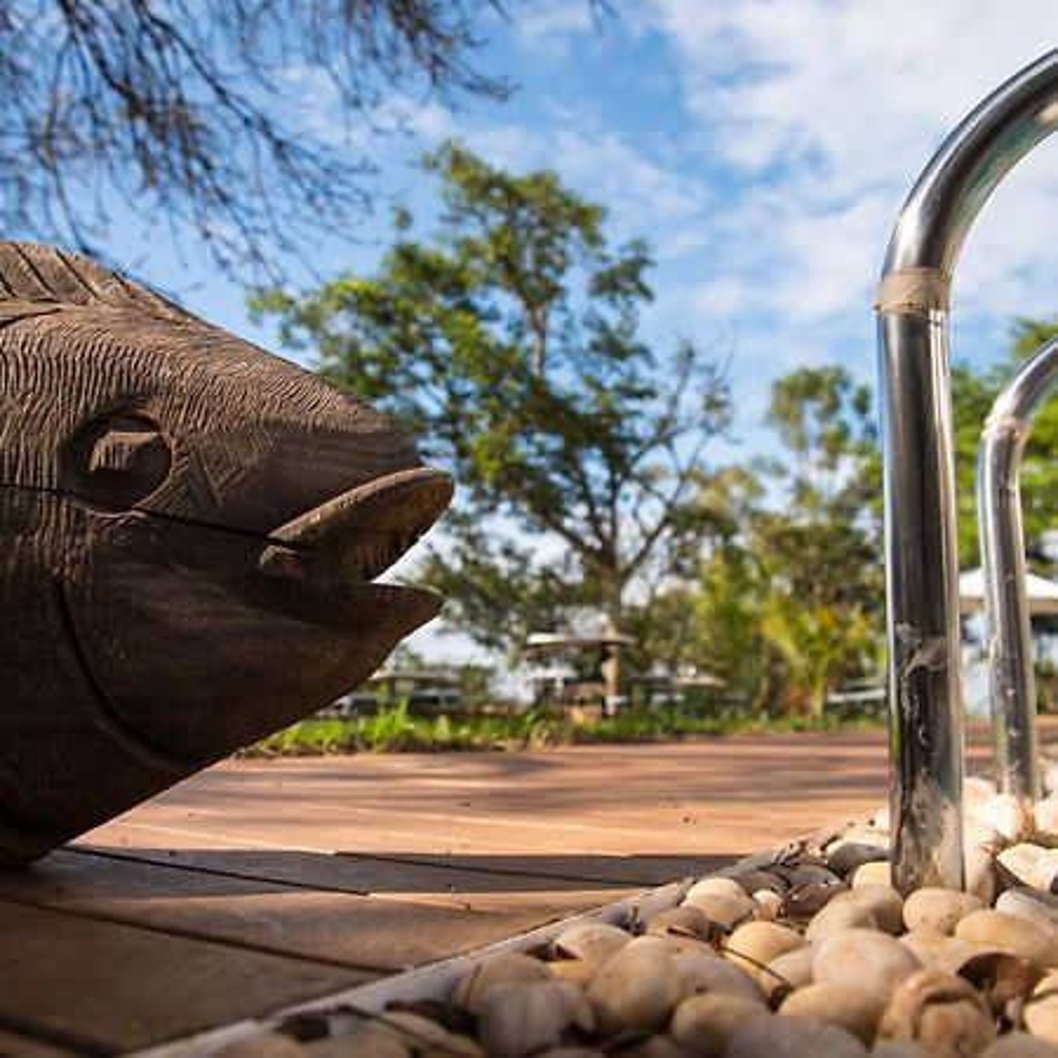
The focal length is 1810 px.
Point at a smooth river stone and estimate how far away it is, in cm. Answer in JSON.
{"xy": [864, 960], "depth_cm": 97.0}
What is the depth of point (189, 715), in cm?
112.5
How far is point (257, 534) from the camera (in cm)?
112.3
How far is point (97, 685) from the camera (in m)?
1.118
